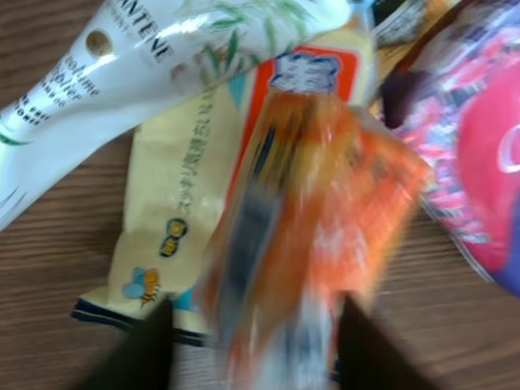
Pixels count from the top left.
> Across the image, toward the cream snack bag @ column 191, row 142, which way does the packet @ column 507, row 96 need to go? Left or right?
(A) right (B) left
(B) left
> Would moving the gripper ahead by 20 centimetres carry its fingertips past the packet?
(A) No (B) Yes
(B) Yes
